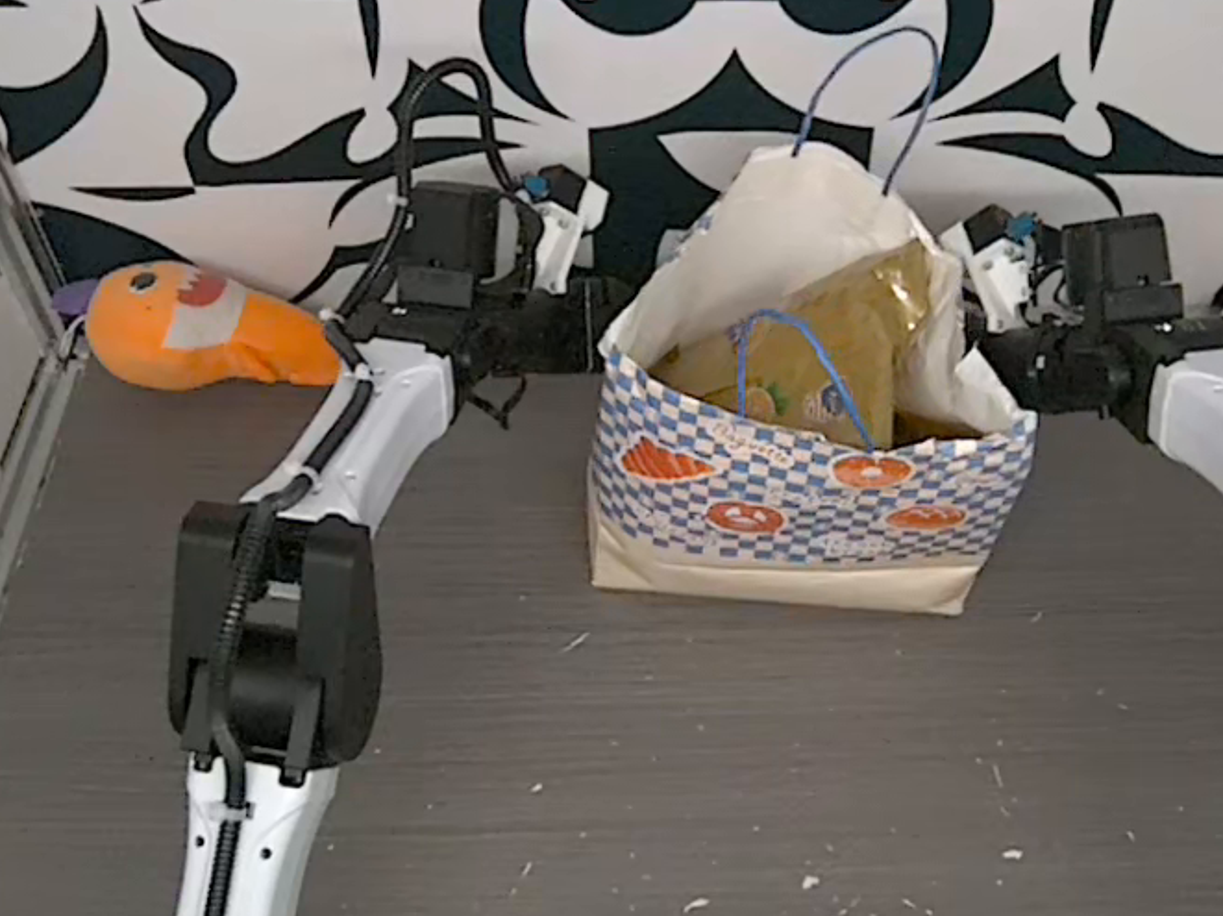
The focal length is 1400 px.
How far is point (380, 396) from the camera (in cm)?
79.3
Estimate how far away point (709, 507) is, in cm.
90.3
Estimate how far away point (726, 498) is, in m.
0.890
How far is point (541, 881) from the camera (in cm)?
91.4
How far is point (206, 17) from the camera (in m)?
1.055
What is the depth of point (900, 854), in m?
0.925
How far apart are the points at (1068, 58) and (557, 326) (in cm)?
45.8
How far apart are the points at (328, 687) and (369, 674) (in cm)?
4.3
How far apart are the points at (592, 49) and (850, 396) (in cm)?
36.9
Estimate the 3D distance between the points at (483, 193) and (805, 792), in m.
0.457
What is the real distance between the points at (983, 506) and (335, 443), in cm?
40.3
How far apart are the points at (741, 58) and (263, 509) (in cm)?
57.4
